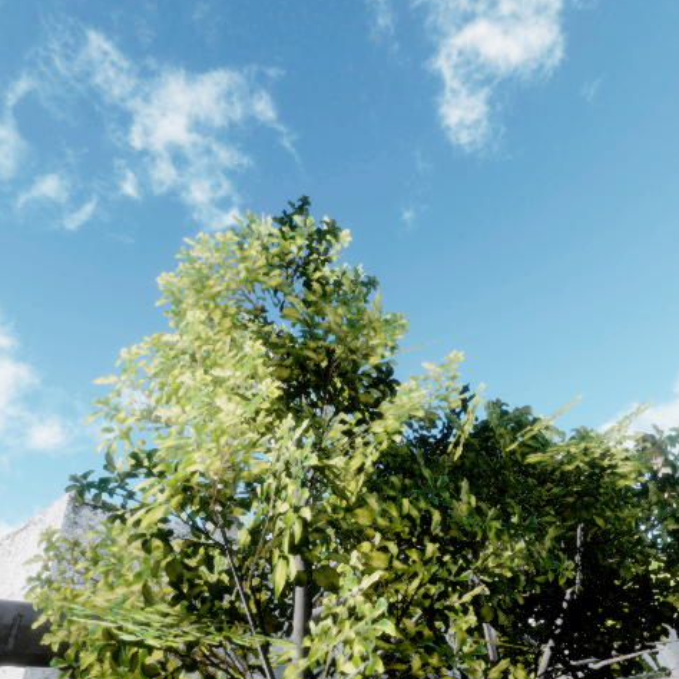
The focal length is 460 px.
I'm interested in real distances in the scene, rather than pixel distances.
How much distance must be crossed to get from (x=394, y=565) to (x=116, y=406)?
309cm

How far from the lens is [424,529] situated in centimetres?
445

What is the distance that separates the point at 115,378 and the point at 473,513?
12.5 feet

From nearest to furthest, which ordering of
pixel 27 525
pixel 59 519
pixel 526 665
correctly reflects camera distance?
pixel 59 519, pixel 27 525, pixel 526 665

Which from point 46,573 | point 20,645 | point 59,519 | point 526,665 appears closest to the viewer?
point 20,645

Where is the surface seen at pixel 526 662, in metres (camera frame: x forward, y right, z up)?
(22.76, 9.91, -17.20)

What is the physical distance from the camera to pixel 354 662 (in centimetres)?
316

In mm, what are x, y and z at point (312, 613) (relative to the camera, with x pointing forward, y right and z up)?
(4233, -259, -2688)

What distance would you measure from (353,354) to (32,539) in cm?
889

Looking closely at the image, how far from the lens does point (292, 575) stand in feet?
8.12

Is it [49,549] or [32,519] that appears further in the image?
[32,519]

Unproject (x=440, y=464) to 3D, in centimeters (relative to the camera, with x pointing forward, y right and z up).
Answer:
(546, 123, -155)

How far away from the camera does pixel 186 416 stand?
13.9 feet

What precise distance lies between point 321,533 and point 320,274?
162 inches

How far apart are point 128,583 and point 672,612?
23.2 feet

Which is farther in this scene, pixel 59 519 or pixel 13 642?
pixel 59 519

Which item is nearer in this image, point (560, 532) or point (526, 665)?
point (560, 532)

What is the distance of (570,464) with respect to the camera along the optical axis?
6.55m

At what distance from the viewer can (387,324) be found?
17.1 ft

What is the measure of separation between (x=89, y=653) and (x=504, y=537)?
400cm

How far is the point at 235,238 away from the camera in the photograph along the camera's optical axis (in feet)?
19.1

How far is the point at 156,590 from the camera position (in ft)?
13.4

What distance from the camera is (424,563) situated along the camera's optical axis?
4.26 m
